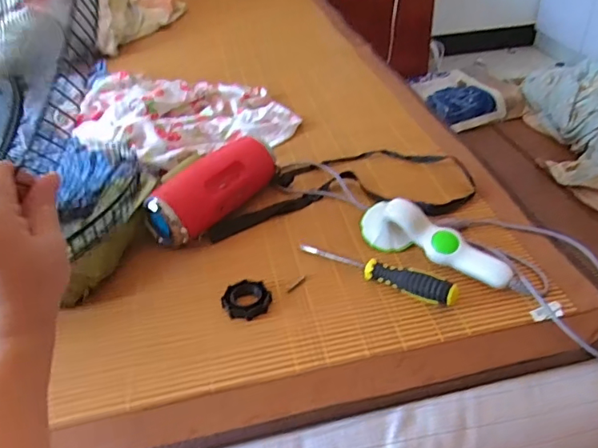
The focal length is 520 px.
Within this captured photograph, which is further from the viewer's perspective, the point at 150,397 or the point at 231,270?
the point at 231,270

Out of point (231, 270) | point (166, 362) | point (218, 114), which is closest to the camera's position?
point (166, 362)

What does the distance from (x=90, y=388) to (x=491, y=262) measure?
44.0 cm

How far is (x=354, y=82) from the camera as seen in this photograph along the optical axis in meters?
1.085

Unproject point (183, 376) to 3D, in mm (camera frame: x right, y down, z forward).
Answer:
(-113, 151, 516)

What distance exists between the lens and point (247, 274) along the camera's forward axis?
0.626m

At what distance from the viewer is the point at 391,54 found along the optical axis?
2.094m

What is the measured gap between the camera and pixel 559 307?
546 millimetres

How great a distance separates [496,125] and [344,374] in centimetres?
175.9

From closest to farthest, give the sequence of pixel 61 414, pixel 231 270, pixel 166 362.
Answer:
pixel 61 414 < pixel 166 362 < pixel 231 270

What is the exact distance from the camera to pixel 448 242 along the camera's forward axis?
23.64 inches

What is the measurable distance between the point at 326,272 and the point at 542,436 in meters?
0.281

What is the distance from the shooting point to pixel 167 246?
0.688 m

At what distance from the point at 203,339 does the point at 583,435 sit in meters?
0.395

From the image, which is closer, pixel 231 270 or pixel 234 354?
pixel 234 354

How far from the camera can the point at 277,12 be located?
1.547m

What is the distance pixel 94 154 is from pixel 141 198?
0.154m

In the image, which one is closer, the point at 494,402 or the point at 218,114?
the point at 494,402

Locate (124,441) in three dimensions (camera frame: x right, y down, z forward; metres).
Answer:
(-0.155, 0.193, 0.466)

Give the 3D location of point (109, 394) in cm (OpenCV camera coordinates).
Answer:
(-17.9, 16.1, 49.7)

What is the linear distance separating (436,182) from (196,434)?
481mm

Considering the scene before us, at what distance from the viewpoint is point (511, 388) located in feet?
1.631

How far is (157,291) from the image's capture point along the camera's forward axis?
2.023 ft
